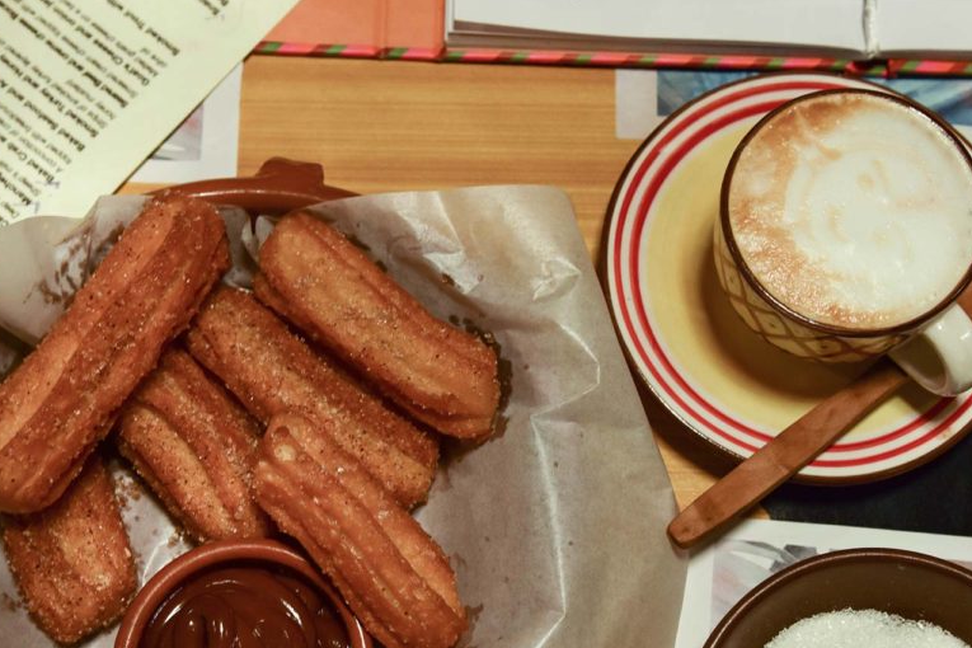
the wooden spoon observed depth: 62.5cm
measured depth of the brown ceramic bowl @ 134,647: 59.7cm
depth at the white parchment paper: 63.2cm
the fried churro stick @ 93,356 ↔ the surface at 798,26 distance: 29.0cm
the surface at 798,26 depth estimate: 67.9cm
